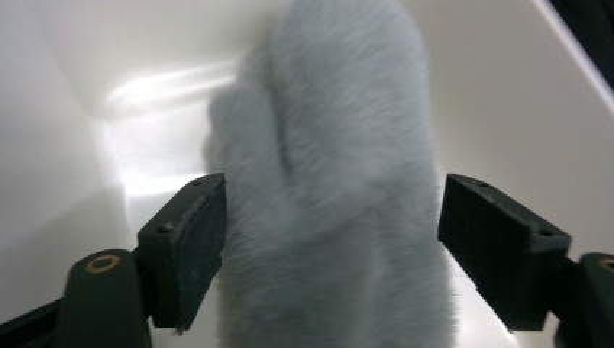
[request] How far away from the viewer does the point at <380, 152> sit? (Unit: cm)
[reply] 14.2 cm
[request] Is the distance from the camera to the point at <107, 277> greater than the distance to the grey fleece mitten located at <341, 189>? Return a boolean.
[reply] false
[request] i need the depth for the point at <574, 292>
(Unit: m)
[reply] 0.068 m
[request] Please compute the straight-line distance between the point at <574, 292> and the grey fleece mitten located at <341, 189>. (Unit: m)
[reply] 0.080 m
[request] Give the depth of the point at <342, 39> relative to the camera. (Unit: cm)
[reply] 15.0 cm
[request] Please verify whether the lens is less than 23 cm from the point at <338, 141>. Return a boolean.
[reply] true
